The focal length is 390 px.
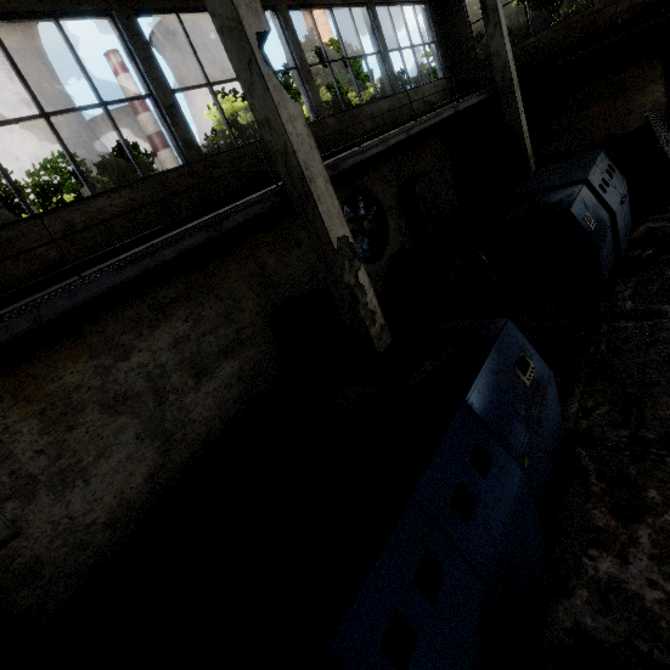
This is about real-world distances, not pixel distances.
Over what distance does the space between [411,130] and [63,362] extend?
26.2ft

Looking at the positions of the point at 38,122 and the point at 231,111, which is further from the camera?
the point at 38,122

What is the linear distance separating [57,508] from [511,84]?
48.9 feet

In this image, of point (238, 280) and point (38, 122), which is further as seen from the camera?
point (38, 122)

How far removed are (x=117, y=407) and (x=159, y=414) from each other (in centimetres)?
72

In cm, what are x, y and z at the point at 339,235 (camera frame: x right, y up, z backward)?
(7, 151, -577)

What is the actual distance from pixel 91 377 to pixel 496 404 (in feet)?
19.0

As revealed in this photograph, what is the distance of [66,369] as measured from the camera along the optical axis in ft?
19.0

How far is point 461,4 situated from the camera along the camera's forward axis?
13.6 metres

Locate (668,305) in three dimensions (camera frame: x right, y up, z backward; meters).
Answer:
(5.35, 0.48, -6.32)

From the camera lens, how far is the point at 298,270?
914 centimetres

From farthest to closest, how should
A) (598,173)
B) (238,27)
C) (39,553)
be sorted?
(598,173)
(39,553)
(238,27)

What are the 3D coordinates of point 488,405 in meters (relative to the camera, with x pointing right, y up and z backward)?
(1.46, -0.66, -3.77)

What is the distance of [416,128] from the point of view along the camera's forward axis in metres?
8.51

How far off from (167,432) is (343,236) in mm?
4584

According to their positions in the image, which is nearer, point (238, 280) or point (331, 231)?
point (331, 231)

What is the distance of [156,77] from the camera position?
6667 millimetres

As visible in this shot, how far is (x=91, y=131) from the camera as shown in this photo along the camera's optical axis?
66.7 m

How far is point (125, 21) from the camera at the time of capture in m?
6.28

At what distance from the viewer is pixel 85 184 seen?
5977mm

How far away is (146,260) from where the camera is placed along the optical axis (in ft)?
14.2

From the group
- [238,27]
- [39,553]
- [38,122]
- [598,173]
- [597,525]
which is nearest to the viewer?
[597,525]

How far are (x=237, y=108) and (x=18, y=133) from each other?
64.5m
